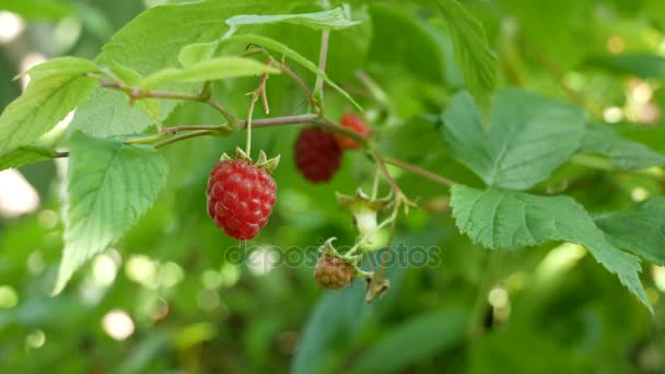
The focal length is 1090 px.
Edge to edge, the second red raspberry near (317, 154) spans 0.7 inches.
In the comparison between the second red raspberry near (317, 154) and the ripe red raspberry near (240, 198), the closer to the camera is the ripe red raspberry.
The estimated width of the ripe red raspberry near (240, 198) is 0.7 inches.
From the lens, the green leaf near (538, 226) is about 10.5 inches away.
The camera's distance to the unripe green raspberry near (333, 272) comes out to 11.4 inches.
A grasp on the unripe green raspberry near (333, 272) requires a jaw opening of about 0.4 inches.
